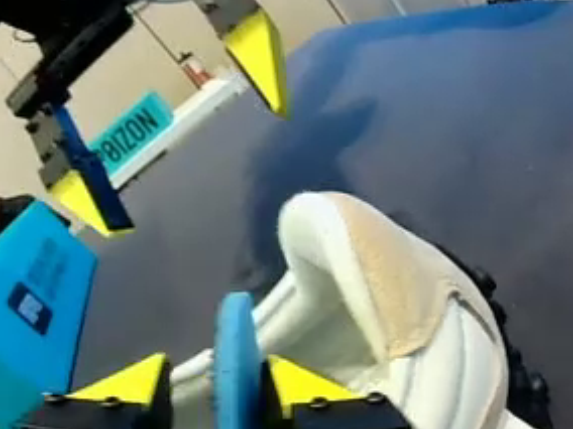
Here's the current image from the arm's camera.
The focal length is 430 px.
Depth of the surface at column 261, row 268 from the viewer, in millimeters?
336 mm
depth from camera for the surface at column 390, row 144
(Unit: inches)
14.2 in
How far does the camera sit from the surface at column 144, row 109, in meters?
1.622 m
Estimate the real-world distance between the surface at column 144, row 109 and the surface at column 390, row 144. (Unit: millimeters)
1470 mm
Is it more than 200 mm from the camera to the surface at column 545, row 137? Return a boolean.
true
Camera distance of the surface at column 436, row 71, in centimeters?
40.6 cm
